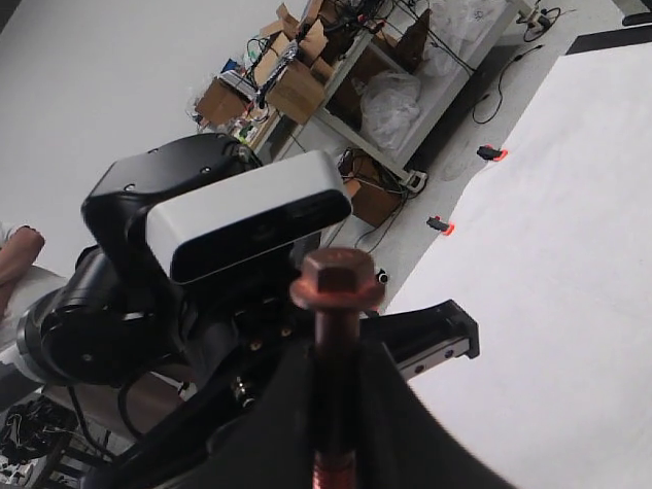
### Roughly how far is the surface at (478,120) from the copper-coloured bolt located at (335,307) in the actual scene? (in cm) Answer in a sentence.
From the surface at (478,120) to the copper-coloured bolt located at (335,307) it is 230.3 centimeters.

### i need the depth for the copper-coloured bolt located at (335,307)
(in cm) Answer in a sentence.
Measured from the camera, the copper-coloured bolt located at (335,307) is 10.1 centimeters away.

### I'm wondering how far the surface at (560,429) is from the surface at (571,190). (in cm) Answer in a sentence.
A straight line from the surface at (571,190) to the surface at (560,429) would be 25.2 centimeters long.

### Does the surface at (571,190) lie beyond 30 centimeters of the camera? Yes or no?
yes

